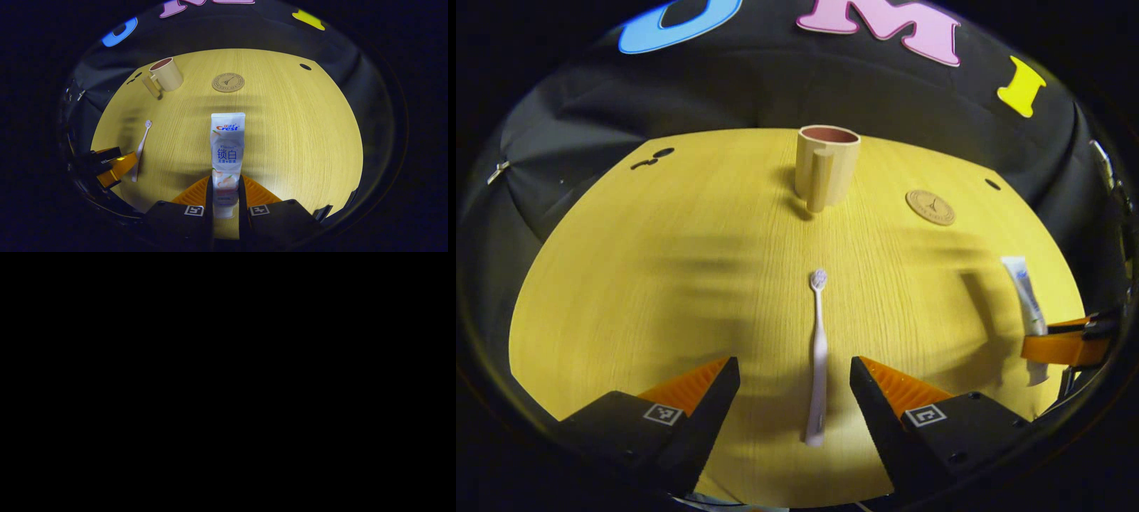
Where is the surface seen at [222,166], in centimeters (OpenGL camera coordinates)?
(-0.2, -4.6, -11.5)

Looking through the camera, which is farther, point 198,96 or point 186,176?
point 198,96

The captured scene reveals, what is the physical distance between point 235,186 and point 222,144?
0.06 m

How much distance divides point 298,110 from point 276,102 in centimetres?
6.1

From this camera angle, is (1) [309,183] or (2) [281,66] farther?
(2) [281,66]

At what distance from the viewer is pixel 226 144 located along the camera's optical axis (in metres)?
0.12

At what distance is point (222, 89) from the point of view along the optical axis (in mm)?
274

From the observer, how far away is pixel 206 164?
0.637 feet

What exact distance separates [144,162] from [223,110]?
0.761 ft

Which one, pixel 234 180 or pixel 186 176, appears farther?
pixel 186 176

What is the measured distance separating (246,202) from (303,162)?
0.540 ft

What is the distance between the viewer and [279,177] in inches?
6.61

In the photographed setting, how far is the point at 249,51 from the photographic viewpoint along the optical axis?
384 millimetres

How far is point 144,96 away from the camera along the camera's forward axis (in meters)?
0.31

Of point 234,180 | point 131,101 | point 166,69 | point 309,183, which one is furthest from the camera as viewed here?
point 131,101

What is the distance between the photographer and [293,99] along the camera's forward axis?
0.24 meters

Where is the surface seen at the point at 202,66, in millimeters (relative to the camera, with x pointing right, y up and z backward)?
(-82, 261, -347)

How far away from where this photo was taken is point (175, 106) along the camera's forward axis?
266 millimetres

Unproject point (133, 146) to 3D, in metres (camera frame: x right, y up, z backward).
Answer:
(-0.242, -0.052, -0.223)

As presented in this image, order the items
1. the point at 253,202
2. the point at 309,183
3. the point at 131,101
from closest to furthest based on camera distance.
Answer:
the point at 253,202, the point at 309,183, the point at 131,101

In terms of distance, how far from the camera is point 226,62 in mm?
342

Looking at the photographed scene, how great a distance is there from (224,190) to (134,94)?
48.1cm

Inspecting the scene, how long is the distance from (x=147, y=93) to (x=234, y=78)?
0.30m
